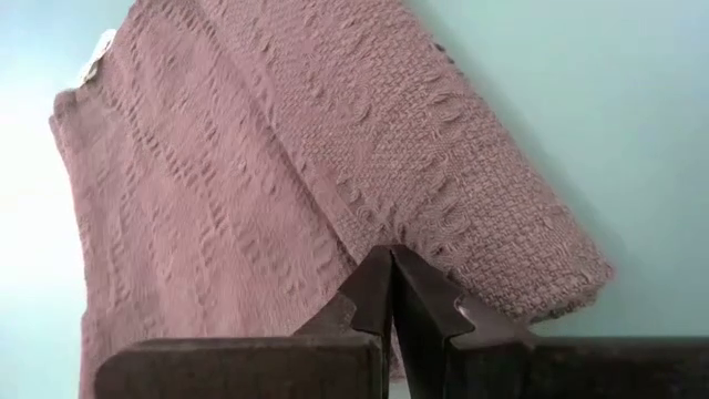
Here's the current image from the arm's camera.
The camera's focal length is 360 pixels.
1. Distance from camera: which is greater, point (182,181) or point (628,95)? Answer in JSON.
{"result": "point (182,181)"}
2. Please report the distance between the lens and point (309,19). (Unit: cm) Answer in JSON.
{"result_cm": 13.2}
3. Compute the depth of point (630,284) in camera coordinates. (Unit: cm) Answer in JSON.
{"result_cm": 9.0}
4. Figure out whether point (178,80) or point (359,74) is nearer the camera. Answer in JSON.
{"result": "point (359,74)"}
5. Report the depth value at point (270,256). (Unit: cm) Answer in JSON.
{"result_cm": 13.5}
